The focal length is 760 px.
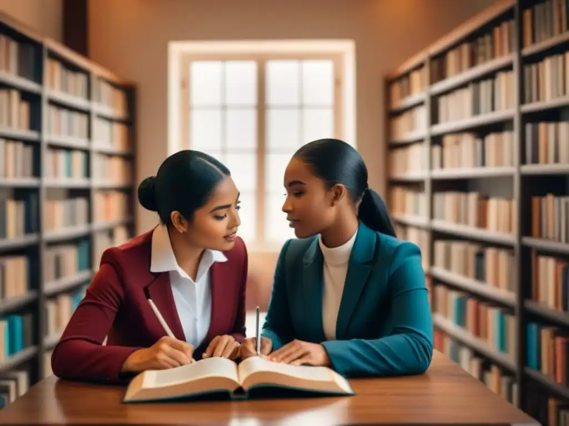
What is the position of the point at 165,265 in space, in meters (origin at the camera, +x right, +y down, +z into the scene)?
(-0.32, 0.14, 2.00)

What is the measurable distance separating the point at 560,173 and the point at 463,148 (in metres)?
1.14

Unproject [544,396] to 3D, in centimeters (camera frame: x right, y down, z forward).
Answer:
(132, 94, 384)

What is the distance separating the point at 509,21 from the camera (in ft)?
13.8

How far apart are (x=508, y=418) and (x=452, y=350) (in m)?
3.78

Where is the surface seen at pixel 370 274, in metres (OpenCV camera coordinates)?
(0.23, 0.16, 2.01)

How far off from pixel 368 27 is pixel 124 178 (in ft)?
8.27

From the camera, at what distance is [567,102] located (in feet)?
11.3

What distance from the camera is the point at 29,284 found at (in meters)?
4.58

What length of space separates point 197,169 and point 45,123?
3.05 meters

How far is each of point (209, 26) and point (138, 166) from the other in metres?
1.39

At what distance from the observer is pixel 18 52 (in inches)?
175

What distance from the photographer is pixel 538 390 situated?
13.0 ft

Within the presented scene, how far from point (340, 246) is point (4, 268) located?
2.65 m

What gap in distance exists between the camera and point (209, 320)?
2111 millimetres

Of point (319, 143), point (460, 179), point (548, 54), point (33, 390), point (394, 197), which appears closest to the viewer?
point (33, 390)

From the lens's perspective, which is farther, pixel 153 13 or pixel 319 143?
pixel 153 13

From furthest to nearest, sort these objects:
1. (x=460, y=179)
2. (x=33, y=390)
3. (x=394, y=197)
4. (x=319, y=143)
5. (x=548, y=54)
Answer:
1. (x=394, y=197)
2. (x=460, y=179)
3. (x=548, y=54)
4. (x=319, y=143)
5. (x=33, y=390)

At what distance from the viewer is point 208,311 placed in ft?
6.96

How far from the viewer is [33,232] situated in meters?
4.56

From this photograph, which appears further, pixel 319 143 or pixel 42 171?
pixel 42 171

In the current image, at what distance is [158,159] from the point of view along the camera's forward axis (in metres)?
6.73

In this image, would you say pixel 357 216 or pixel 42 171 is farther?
pixel 42 171
